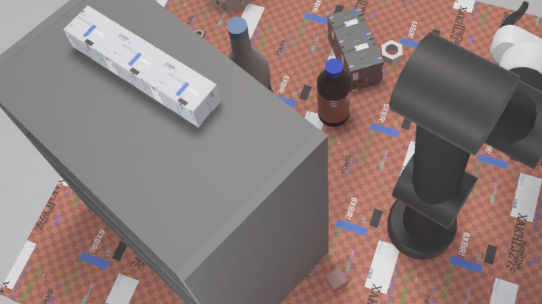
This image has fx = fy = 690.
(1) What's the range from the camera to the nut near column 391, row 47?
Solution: 1.312 metres
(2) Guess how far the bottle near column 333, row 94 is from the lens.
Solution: 1.157 metres
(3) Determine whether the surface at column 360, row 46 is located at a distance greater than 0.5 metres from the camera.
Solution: yes
